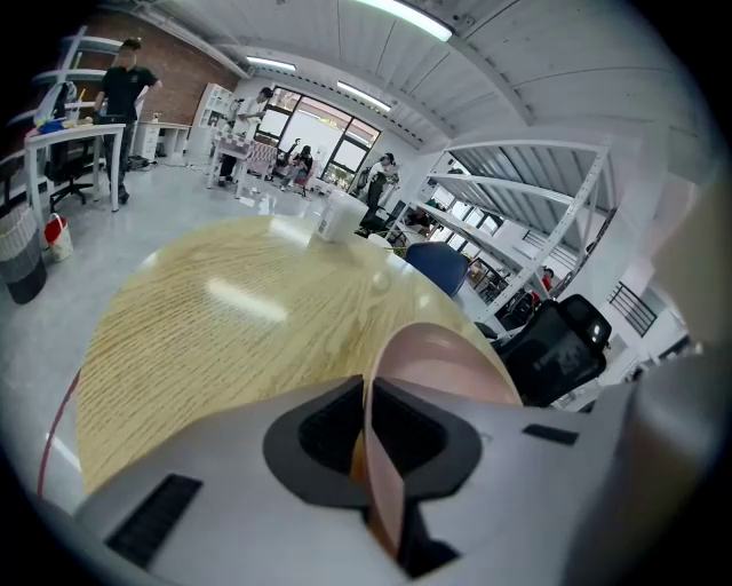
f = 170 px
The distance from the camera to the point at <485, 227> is 5.3 m.
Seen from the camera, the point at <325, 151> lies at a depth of 4.0 m.
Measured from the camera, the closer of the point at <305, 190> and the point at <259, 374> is the point at <259, 374>.
